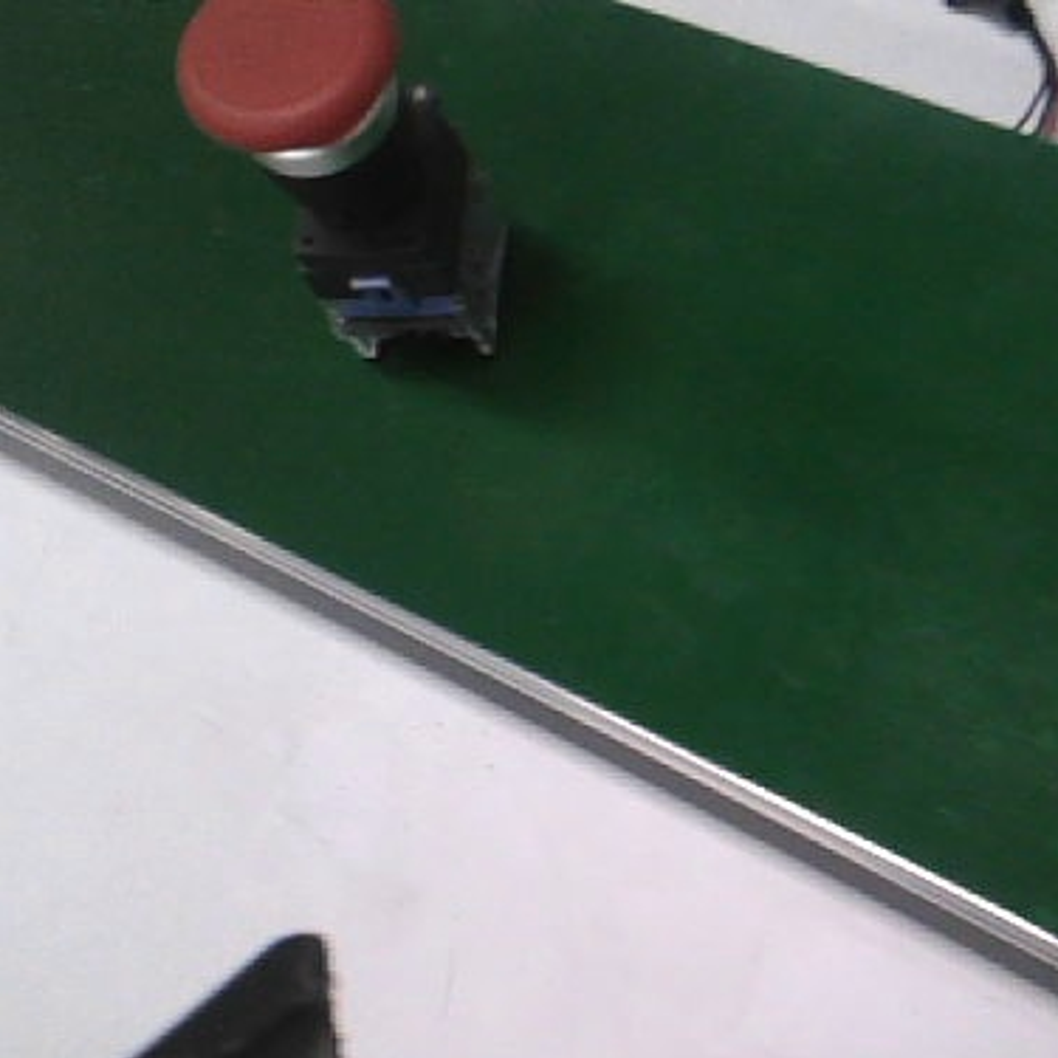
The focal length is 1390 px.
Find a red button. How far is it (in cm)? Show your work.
Location: (277, 71)
Endpoints: (179, 76), (393, 76)
Size in pixels = 393 − 179 = 214 px
Real size ≈ 3.3 cm
Distance from the camera = focal length × real size / size in pixels = 1390 × 3.3 / 214 = 21.4 cm
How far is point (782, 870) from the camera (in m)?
0.32
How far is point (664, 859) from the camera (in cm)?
32.3
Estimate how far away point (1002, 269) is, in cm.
28.0
